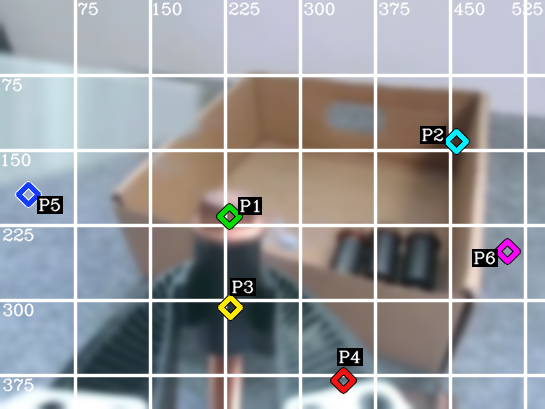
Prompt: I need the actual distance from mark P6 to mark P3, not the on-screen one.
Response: about 219mm

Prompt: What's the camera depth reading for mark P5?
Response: about 369mm

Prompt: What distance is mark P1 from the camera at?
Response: about 106mm

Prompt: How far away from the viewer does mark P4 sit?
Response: about 83mm

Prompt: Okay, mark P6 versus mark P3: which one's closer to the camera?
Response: mark P3

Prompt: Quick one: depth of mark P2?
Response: about 315mm

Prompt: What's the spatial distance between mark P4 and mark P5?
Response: about 374mm

